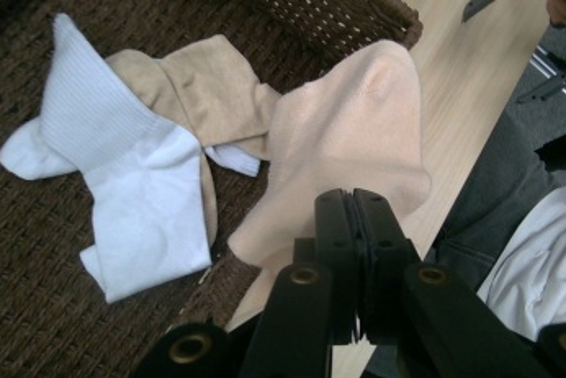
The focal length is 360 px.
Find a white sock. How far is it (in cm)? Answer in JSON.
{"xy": [131, 151], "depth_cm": 26.7}
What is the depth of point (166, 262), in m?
0.266
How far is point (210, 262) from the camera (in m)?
0.270
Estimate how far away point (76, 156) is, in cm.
25.6
